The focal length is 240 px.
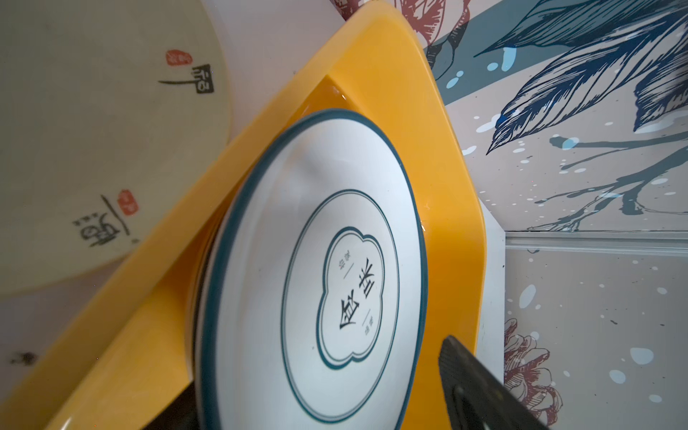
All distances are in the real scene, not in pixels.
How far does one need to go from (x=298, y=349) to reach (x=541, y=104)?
1.221ft

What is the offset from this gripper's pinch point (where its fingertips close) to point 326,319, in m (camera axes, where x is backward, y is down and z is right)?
(-0.035, 0.004, -0.008)

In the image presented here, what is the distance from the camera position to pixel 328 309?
13.0 centimetres

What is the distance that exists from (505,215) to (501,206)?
5.8 centimetres

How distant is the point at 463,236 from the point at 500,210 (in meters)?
0.42

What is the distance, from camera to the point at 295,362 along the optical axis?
11.1cm

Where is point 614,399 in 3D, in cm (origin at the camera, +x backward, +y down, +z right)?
(-50.3, 37.0, 56.5)

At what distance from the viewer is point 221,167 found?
68 mm

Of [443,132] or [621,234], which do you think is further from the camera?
[621,234]

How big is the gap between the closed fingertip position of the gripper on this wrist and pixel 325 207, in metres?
0.06

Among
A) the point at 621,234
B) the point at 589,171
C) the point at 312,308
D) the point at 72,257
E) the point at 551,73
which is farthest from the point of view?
the point at 621,234

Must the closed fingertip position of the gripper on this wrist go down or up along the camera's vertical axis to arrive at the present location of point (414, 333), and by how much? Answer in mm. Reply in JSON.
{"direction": "down", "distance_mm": 47}

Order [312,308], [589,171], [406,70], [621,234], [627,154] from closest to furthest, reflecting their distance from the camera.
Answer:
[312,308] < [406,70] < [627,154] < [589,171] < [621,234]

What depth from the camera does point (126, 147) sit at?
0.10 meters

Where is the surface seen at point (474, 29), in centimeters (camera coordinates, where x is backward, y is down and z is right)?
(-23.1, -16.1, 12.7)

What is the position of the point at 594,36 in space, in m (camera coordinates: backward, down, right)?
(-0.221, -0.149, 0.231)

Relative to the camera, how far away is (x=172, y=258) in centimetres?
5.8

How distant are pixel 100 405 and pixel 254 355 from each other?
0.208 feet

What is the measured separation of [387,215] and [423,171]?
8.0cm

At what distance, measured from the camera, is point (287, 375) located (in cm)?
10.7

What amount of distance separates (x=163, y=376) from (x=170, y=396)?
1.0cm

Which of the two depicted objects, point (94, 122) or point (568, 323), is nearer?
point (94, 122)

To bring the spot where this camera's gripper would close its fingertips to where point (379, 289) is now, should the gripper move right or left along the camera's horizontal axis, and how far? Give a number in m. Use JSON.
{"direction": "right", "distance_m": 0.027}

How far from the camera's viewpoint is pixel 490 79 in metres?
0.28

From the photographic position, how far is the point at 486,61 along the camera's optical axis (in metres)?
0.26

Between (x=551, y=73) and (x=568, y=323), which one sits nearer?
(x=551, y=73)

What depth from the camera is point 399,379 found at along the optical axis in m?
0.18
